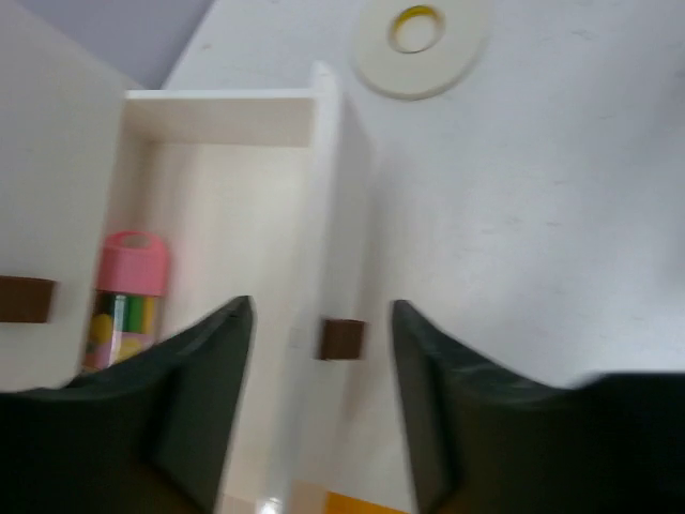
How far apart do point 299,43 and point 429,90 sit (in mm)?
135

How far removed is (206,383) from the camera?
103mm

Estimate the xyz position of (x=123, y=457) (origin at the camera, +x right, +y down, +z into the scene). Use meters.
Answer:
(-0.033, 0.031, 0.065)

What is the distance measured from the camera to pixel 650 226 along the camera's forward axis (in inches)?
10.76

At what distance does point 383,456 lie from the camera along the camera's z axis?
314 millimetres

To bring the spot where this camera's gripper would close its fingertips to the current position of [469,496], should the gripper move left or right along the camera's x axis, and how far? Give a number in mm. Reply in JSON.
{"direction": "right", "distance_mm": 27}

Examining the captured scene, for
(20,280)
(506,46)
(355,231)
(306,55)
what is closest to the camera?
(20,280)

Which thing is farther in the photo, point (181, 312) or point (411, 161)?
point (411, 161)

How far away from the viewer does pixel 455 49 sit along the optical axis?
1.062 ft

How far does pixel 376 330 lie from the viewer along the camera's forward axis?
327 mm

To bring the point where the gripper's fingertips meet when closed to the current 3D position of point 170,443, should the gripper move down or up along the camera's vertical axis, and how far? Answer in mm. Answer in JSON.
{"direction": "down", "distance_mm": 19}

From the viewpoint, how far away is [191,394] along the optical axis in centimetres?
9.3

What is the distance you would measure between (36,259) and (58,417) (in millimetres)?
178

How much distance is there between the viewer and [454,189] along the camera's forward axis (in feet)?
1.05

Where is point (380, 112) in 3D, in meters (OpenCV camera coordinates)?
(0.038, -0.122, 0.347)

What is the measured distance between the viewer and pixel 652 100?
0.922 feet

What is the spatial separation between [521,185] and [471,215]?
0.134 ft

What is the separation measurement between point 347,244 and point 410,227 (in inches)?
4.39

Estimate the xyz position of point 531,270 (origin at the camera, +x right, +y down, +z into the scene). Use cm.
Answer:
(13.9, 0.7, 29.5)

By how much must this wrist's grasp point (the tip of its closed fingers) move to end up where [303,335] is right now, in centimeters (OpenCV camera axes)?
(-0.9, 1.7, 3.9)

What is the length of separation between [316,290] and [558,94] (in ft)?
0.80

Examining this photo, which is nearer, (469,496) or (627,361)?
(469,496)

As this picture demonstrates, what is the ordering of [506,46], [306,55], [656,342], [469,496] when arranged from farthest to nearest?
[306,55] → [506,46] → [656,342] → [469,496]

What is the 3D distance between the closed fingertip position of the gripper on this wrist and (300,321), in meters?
0.04

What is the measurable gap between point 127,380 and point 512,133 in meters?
0.31

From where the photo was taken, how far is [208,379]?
10.4cm
